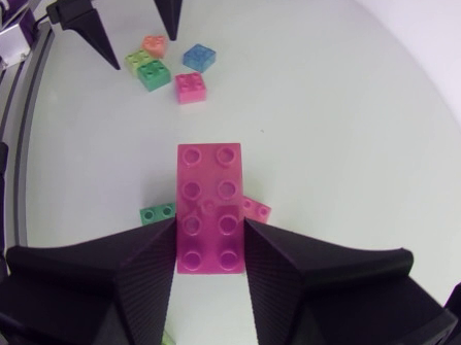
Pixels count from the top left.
What's the long red brick at (210,206)'s width? Report lengths in centimeters. Answer in a sentence. Answer: Edge to edge, the long red brick at (210,206) spans 3.0 cm.
Need to know how long the long red brick at (210,206) is before moving on. Report lengths in centimeters. Answer in a sentence. Answer: The estimate for the length of the long red brick at (210,206) is 6.1 cm.
Please compute the straight-line distance between the small green brick at (158,212) and the long red brick at (210,206). Report lengths in centimeters. Answer in a sentence. Answer: The Euclidean distance from the small green brick at (158,212) to the long red brick at (210,206) measures 10.0 cm.
